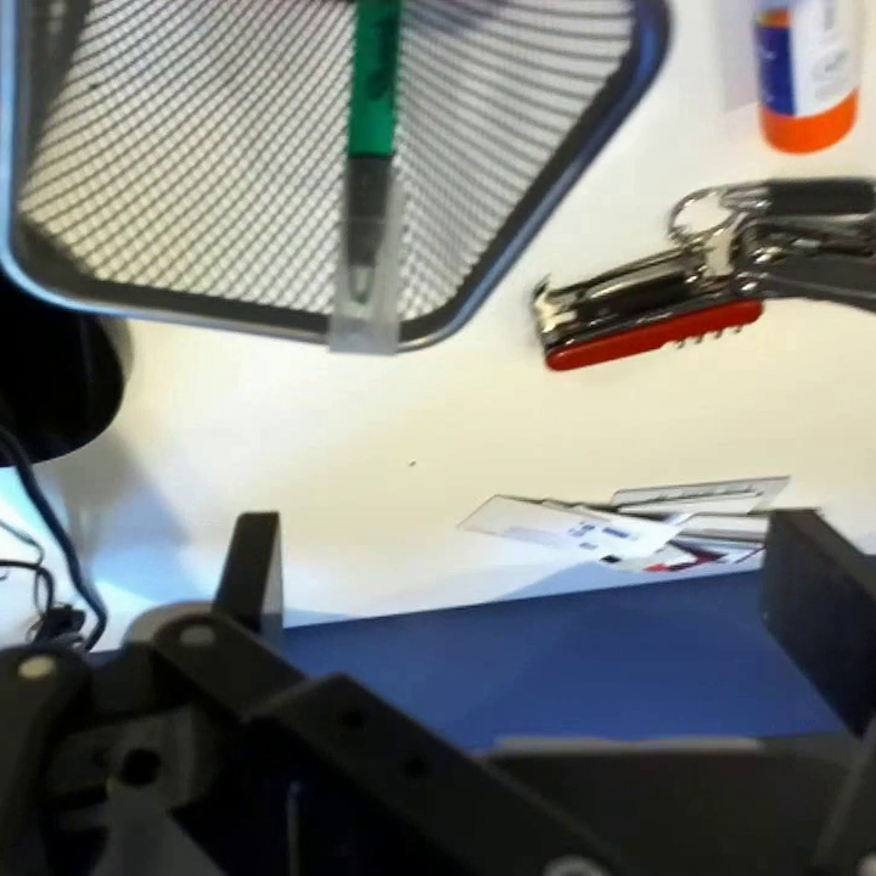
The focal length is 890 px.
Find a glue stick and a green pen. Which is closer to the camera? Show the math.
Glue stick: pixel (793, 123), depth ≈ 25.7 cm
Green pen: pixel (372, 229), depth ≈ 18.4 cm
Compare the depths: 18.4 < 25.7
Closer: green pen
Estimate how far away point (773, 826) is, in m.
0.085
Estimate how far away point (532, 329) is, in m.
0.389
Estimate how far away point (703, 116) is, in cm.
28.9
